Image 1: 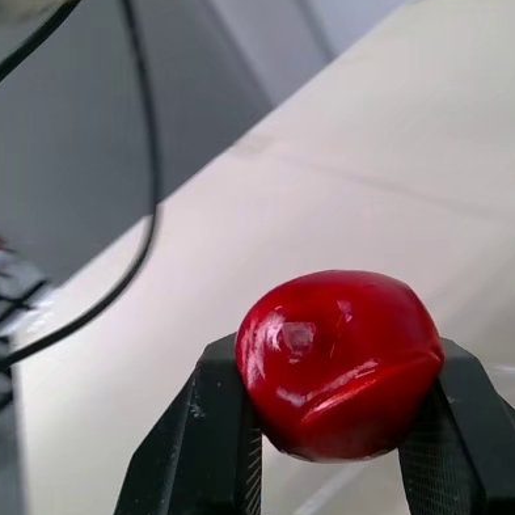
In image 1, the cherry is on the right.
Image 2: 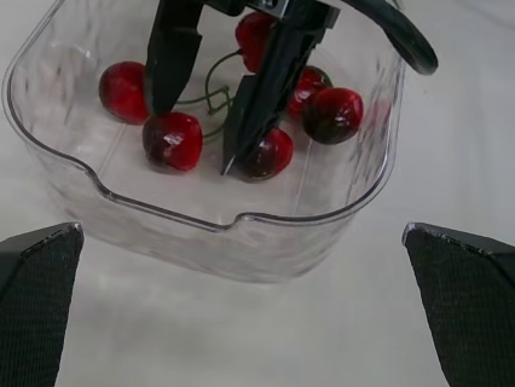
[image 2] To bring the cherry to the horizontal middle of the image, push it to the right.
